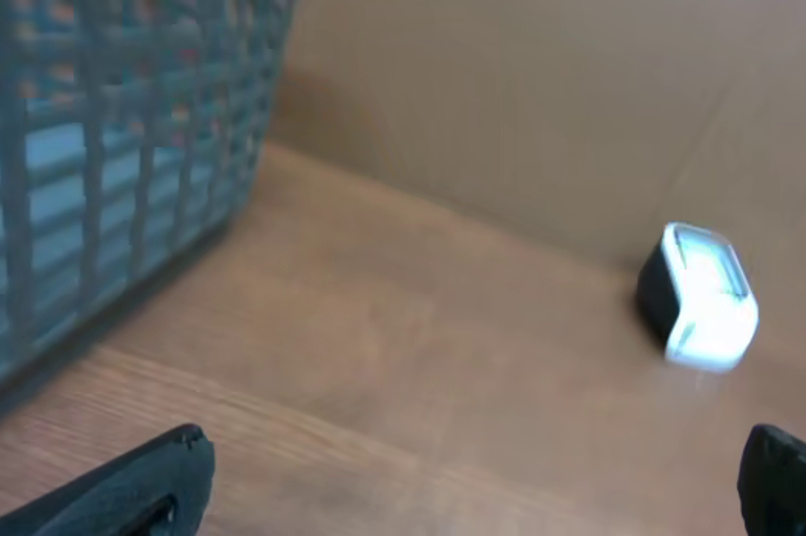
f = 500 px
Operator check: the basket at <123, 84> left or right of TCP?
left
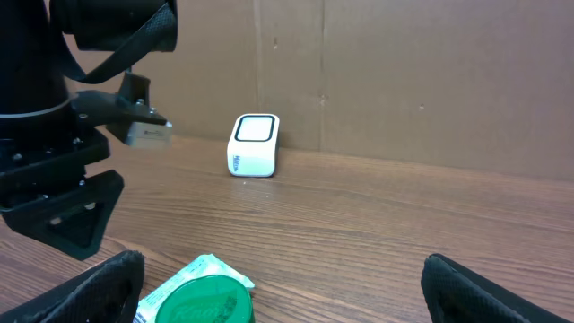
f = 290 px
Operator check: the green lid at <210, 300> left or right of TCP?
left
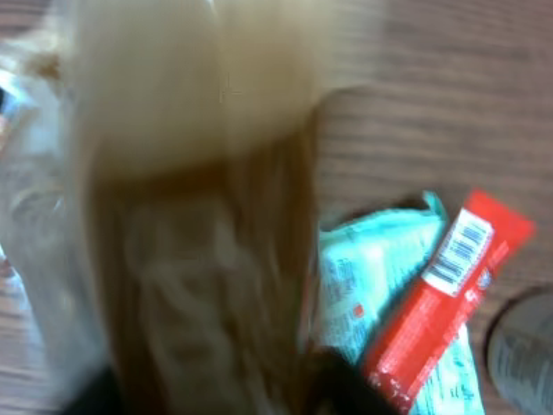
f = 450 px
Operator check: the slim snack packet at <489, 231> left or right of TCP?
right
